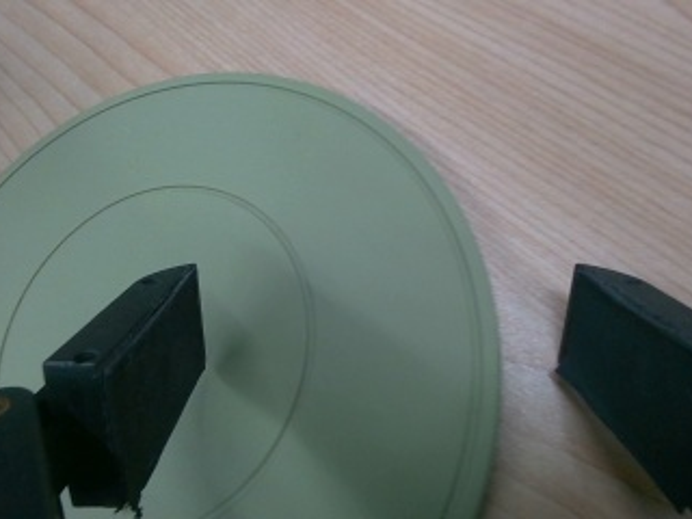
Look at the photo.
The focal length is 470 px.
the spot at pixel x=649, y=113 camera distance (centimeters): 11.7
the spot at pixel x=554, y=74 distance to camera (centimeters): 12.7
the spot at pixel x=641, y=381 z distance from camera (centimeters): 7.0
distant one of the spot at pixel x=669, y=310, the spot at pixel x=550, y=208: spot at pixel x=550, y=208
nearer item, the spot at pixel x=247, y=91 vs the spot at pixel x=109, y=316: spot at pixel x=109, y=316
